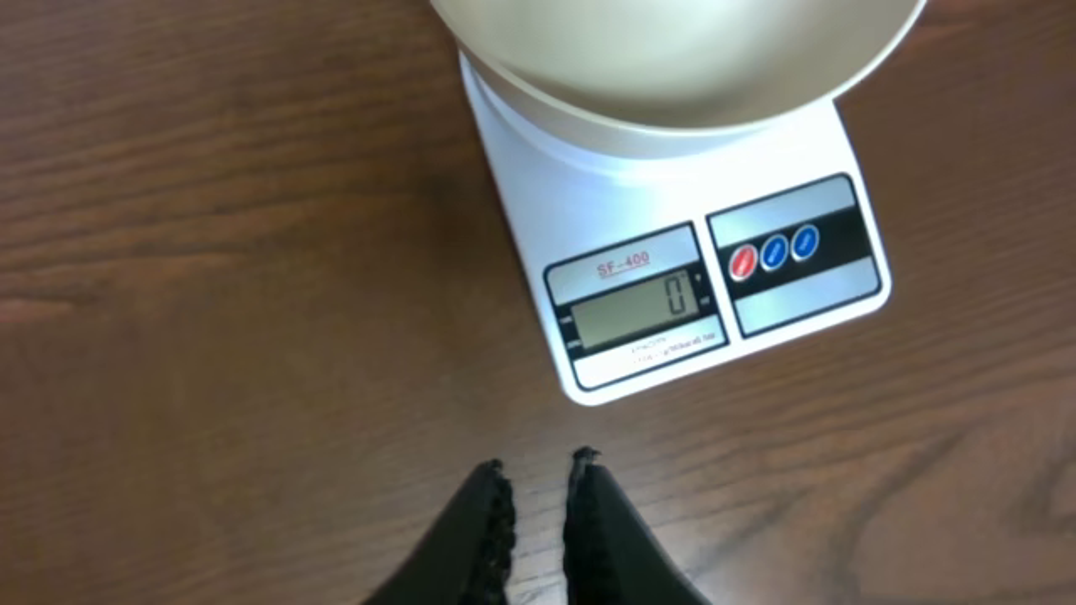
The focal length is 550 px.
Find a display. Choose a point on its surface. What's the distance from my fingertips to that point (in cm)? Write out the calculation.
Where the fingertips would meet: at (536, 496), depth ≈ 9.5 cm
Display: at (656, 303), depth ≈ 23.0 cm
Ahead = object depth − fingertip depth = 23.0 − 9.5 = 13.5 cm
Right of the fingertips ≈ 4.9 cm
Down from the fingertips ≈ -3.4 cm
Total distance = √(ahead² + right² + down²) = √(13.5² + 4.9² + (-3.4)²) = 14.8 cm
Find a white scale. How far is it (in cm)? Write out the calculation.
Position in the image: (703, 254)
Edge pixels: (515, 238), (845, 132)
Size in pixels = √((845 − 515)² + (238 − 132)²) = 347 px
True size ≈ 15.1 cm
Depth = focal length × true size ÷ size in pixels = 550 × 15.1 ÷ 347 = 23.9 cm
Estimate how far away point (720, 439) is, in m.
0.242
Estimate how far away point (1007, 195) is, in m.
0.260
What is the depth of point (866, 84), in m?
0.265
